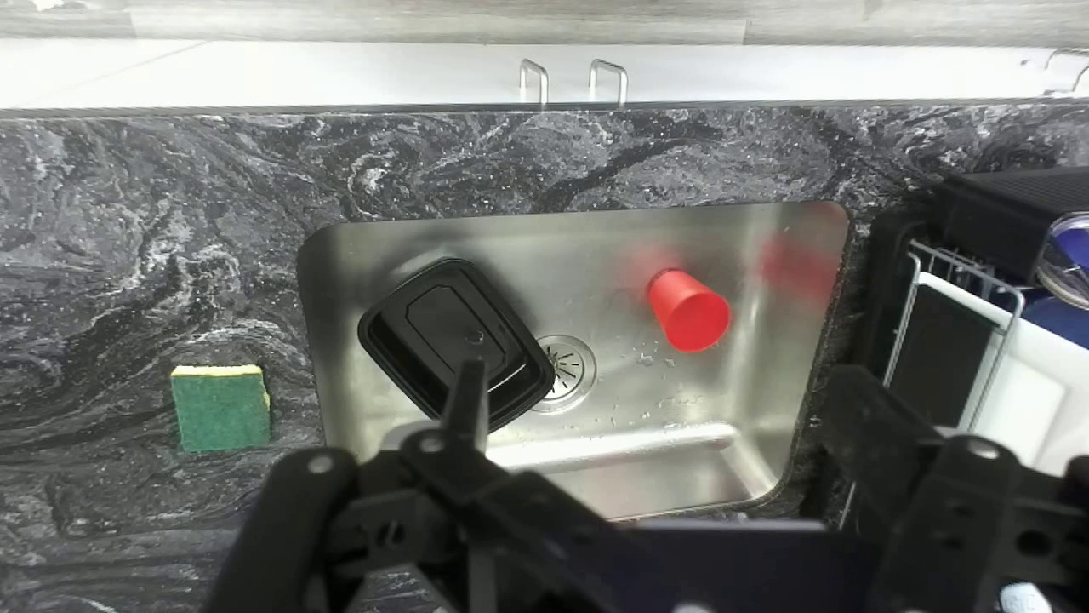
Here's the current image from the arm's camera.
the sponge width (real) = 7.7 cm
farther object (the steel sink | the sponge) = the steel sink
estimated depth of the worktop = 46.9 cm
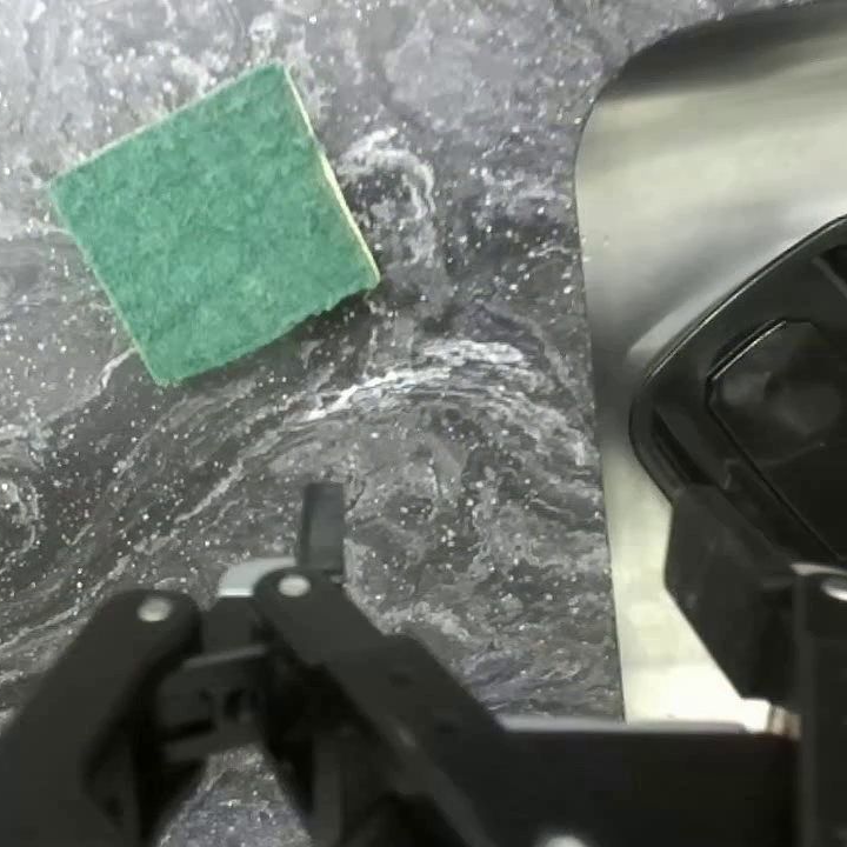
estimated depth of the sponge = 25.5 cm
